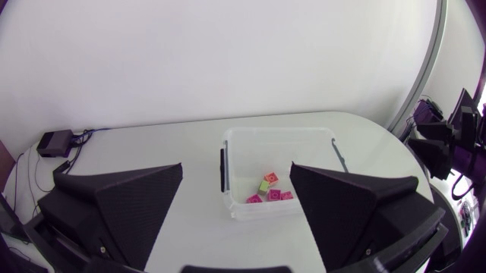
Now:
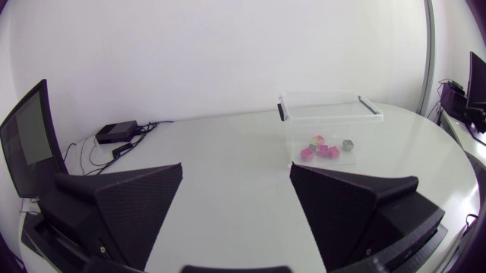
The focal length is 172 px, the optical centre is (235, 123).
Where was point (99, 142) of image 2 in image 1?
[42, 156]
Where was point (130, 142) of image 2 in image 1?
[68, 159]
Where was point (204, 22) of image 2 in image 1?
[136, 7]
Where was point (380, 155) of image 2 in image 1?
hidden
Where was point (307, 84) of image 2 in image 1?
[268, 89]
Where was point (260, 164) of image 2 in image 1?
[201, 209]
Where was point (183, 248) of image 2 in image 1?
out of view
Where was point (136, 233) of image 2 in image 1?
on the gripper
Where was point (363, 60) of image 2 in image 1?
[343, 66]
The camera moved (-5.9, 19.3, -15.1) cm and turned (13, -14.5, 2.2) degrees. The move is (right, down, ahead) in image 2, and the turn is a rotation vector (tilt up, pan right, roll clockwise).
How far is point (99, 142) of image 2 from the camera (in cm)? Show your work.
Same point in image 1: (42, 156)
Lens distortion: too large to triangulate
Depth ≈ 70.9 cm
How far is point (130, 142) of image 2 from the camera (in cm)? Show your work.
Same point in image 1: (68, 159)
Lens distortion: too large to triangulate
Depth ≈ 68.2 cm
